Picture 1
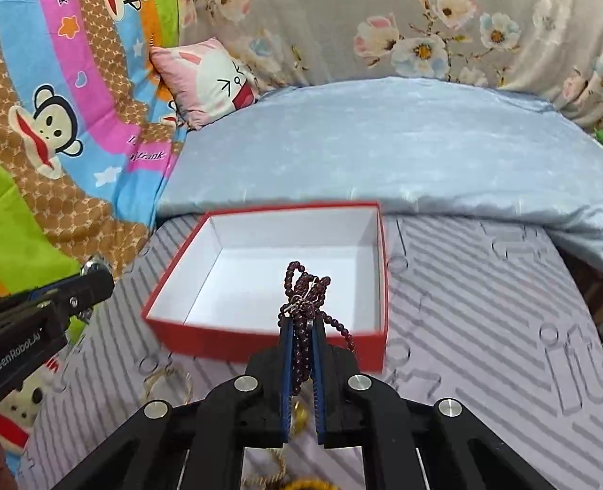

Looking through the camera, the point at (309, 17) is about 82 cm away.
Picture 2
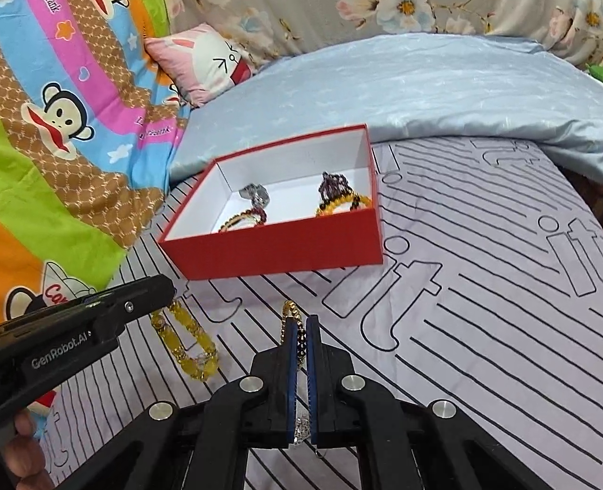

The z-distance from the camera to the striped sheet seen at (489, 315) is 19 cm.
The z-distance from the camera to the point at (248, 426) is 6 cm.
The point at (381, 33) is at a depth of 89 cm.
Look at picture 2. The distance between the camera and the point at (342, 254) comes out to 26 cm.
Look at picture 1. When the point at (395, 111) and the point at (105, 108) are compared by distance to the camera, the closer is the point at (105, 108).
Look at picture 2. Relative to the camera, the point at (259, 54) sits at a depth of 104 cm.
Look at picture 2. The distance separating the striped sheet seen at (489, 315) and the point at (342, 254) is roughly 14 cm.
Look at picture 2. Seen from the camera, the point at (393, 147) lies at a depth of 40 cm.
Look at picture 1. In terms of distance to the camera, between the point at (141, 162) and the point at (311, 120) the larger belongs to the point at (311, 120).
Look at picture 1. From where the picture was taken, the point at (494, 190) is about 37 cm away.
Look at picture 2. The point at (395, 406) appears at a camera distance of 6 cm.
